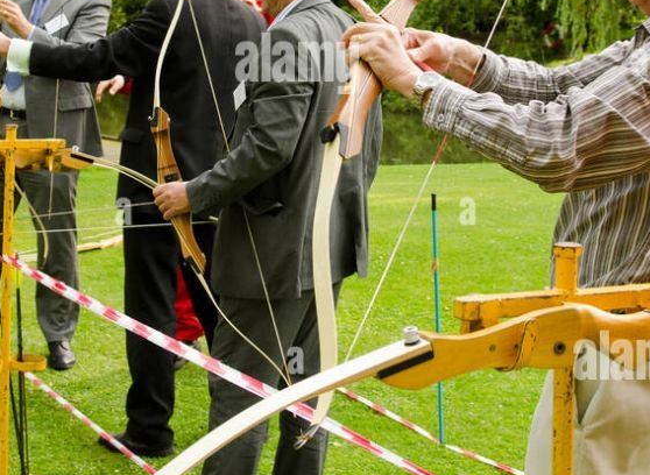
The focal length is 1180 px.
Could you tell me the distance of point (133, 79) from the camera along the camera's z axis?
454 cm

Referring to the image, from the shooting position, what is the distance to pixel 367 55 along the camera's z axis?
2.08m

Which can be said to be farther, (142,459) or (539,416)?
(142,459)

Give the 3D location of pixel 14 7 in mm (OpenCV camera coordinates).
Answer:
(-1071, -791, 3974)

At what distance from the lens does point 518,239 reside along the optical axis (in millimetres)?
8644

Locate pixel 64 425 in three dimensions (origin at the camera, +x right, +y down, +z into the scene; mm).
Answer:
(-1052, 754, 4825)

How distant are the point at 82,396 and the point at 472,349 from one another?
3.69 metres

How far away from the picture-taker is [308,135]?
358 centimetres

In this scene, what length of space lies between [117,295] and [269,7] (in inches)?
143

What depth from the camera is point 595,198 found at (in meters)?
2.19

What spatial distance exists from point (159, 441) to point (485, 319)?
2880 mm

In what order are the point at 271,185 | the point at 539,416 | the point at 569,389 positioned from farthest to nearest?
the point at 271,185 → the point at 539,416 → the point at 569,389

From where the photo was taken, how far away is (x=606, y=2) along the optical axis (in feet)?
43.9

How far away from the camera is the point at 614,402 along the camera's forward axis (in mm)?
2097

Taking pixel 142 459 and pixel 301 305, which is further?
pixel 142 459

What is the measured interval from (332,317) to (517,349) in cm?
103

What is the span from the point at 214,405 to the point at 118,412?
5.11ft

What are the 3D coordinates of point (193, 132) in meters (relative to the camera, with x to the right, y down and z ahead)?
(-0.49, -0.39, 4.33)

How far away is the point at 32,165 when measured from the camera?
3.72 meters

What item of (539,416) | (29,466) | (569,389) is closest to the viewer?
(569,389)

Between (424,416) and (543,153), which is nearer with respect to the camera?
(543,153)

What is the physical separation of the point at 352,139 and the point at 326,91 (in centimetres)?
130

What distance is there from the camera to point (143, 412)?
447cm
